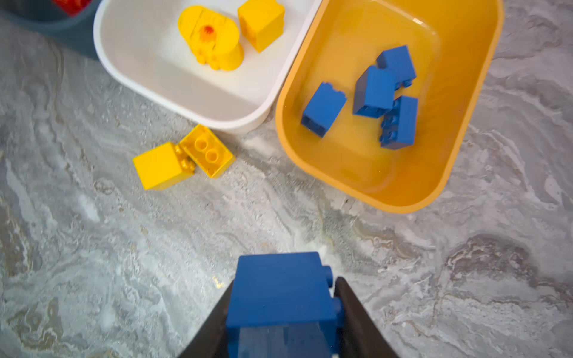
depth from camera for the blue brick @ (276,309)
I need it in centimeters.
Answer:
7.3
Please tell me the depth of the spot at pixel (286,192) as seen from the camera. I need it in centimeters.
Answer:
23.3
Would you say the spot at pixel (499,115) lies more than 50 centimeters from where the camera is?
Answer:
no
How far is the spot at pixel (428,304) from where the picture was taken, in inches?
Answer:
9.3
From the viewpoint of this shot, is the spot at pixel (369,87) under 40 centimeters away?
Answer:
yes
